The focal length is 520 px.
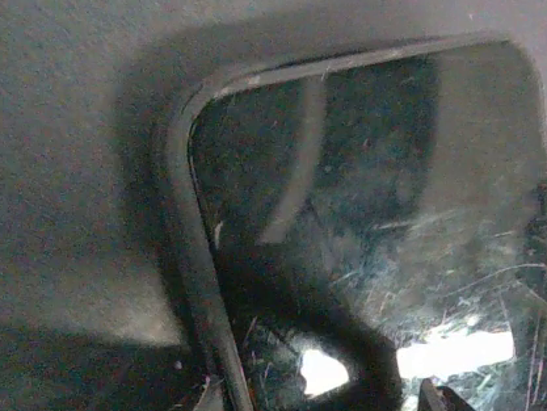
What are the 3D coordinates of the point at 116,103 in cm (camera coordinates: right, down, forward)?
(-2.5, -1.6, 8.6)

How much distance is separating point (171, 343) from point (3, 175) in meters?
0.039

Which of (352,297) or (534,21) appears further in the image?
(534,21)

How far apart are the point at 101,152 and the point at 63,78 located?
12mm

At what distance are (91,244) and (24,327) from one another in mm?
16

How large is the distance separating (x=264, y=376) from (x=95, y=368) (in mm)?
28

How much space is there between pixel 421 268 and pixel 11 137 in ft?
0.233

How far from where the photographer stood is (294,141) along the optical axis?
8.4 cm

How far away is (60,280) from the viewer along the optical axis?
0.083 metres

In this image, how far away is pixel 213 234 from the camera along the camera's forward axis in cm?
8.0

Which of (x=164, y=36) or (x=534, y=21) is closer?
(x=164, y=36)

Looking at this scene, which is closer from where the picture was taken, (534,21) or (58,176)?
(58,176)

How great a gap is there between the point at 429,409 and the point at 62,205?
0.066 metres

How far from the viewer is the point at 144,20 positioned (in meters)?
0.087

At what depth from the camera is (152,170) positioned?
3.46 inches

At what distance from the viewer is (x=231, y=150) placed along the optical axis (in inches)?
3.16

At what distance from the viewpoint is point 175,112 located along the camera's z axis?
0.268 feet

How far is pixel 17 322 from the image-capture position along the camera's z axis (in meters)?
0.081

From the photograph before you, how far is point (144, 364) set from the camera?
0.091 metres

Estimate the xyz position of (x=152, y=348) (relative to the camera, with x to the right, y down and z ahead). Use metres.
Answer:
(-0.021, 0.025, 0.091)

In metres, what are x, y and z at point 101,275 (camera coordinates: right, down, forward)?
(-0.028, 0.011, 0.086)
